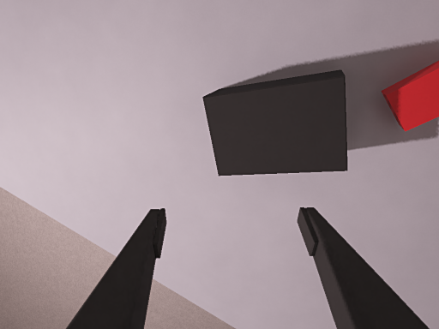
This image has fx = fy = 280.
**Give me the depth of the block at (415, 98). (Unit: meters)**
0.18 meters.

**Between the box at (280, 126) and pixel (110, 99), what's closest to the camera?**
The box at (280, 126).

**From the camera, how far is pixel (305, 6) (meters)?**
0.20 meters.

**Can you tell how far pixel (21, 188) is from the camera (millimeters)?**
378 millimeters.

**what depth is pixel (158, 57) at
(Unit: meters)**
0.25 meters.

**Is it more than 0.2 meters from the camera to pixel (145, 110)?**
Yes.

